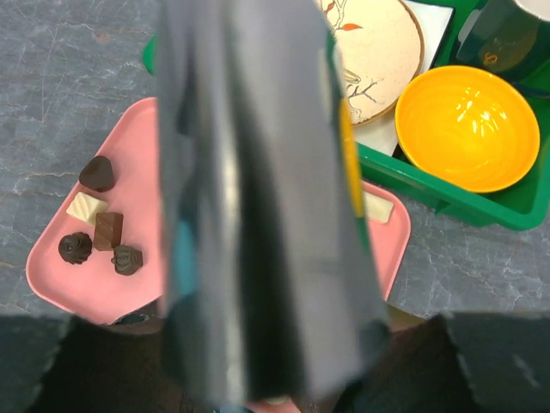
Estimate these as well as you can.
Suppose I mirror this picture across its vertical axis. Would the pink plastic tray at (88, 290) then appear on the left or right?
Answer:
Right
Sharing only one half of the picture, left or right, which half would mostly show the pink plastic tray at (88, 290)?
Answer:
Left
